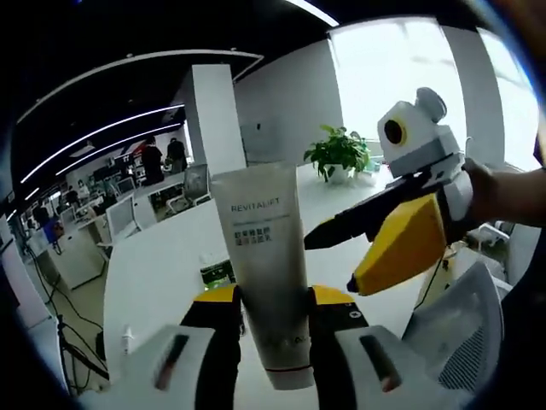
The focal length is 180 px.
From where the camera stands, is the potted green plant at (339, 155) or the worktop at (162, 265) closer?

The worktop is closer to the camera.

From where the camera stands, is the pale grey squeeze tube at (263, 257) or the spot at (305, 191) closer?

The pale grey squeeze tube at (263, 257) is closer to the camera.

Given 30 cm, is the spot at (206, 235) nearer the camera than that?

no

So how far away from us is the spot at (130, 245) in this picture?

About 69.9 cm.

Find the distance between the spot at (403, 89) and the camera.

I'd estimate 143.2 cm.

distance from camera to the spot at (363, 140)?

Roughly 105.8 cm.

